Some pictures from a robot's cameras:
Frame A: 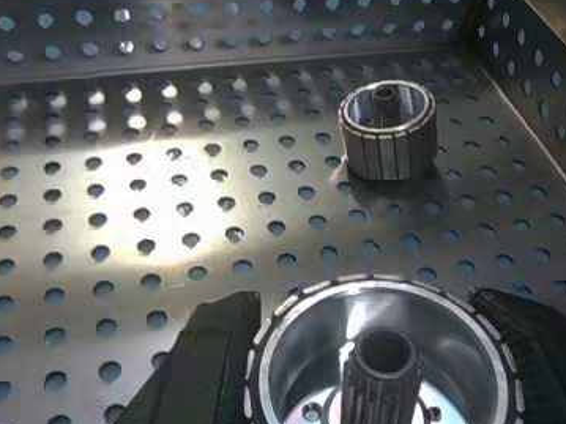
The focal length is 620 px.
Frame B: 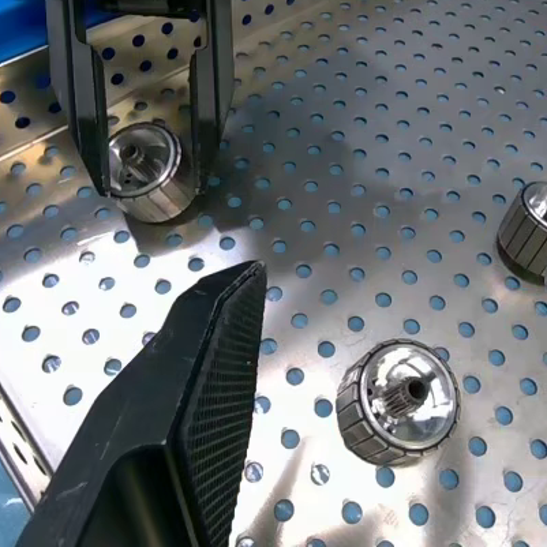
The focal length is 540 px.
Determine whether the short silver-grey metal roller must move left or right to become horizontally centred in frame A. left
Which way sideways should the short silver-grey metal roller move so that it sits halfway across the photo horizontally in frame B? left
